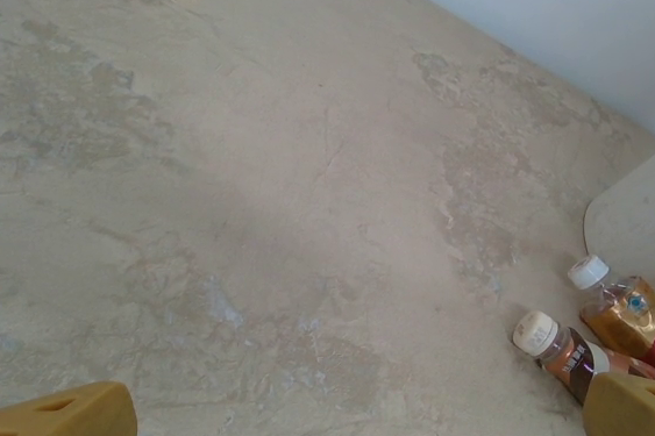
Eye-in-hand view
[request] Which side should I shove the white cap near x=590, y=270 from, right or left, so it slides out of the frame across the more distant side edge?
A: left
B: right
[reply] B
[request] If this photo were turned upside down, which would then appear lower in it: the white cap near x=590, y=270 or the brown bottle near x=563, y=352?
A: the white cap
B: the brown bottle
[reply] A
